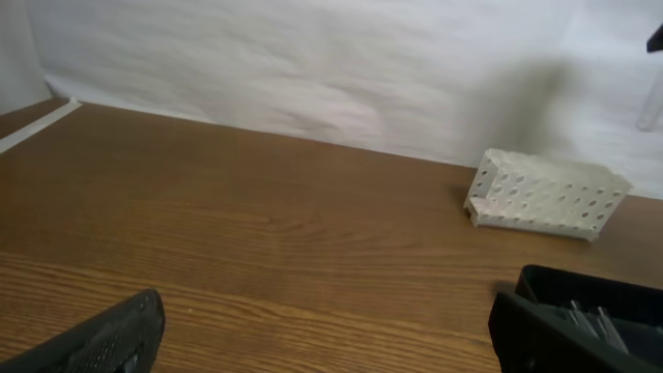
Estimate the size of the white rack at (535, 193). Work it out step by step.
Actual size ≈ 18.6 cm
Opposite edges: (472, 185), (616, 207)
Size in the image = √((616 − 472)² + (207 − 185)²) = 146 px
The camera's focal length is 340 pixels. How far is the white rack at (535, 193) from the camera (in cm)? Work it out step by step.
Distance from the camera = focal length × actual size ÷ size in the image = 340 × 18.6 ÷ 146 = 43.3 cm
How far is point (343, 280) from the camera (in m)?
0.340
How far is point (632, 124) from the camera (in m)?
0.567
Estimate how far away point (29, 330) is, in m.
0.251
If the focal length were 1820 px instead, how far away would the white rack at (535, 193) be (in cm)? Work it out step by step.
Distance from the camera = focal length × actual size ÷ size in the image = 1820 × 18.6 ÷ 146 = 231.9 cm
